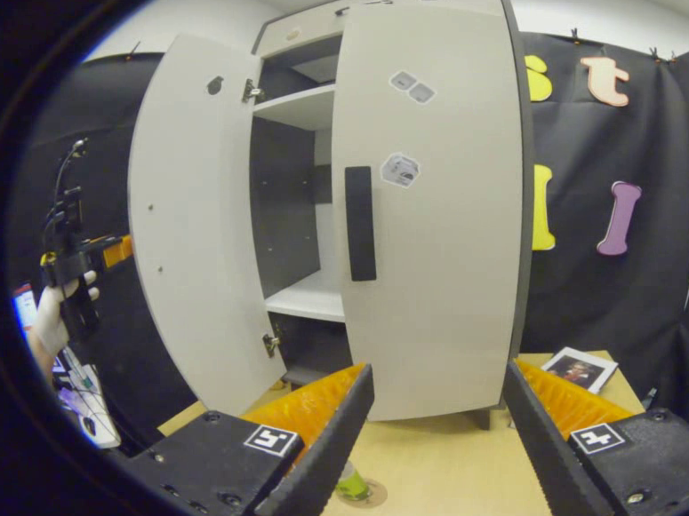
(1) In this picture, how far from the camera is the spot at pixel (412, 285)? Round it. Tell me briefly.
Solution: Around 36cm.
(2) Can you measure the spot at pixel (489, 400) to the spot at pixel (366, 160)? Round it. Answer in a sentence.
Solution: It's about 48cm.
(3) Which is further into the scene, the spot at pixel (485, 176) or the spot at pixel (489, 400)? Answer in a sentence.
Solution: The spot at pixel (489, 400) is the farther one.
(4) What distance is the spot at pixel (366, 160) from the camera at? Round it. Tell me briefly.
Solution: Around 33cm.
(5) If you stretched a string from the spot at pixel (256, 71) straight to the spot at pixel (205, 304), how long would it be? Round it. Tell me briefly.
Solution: Around 53cm.
